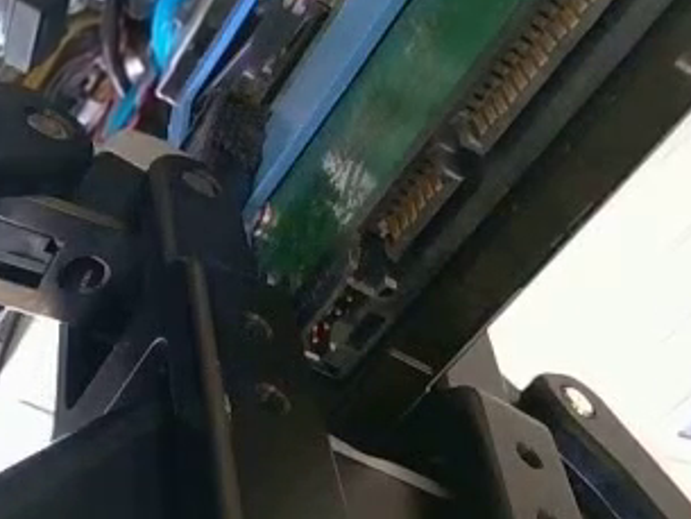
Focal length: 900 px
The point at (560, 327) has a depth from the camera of 47 centimetres.
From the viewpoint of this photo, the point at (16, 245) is 10 centimetres away.
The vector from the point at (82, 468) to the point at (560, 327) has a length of 42 centimetres.
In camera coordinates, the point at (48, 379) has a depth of 26 centimetres.
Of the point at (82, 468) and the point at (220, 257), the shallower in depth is the point at (82, 468).
